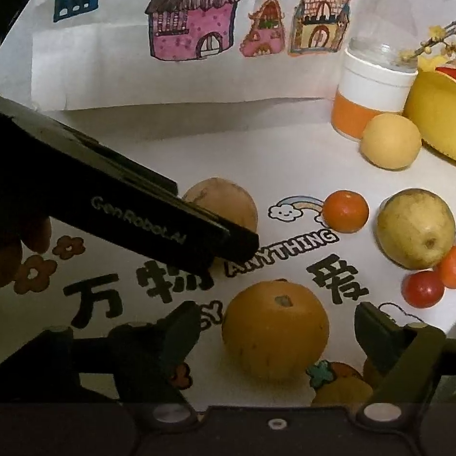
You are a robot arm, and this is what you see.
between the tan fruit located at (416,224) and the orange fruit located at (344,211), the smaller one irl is the orange fruit.
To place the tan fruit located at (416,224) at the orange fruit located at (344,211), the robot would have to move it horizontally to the left in the image.
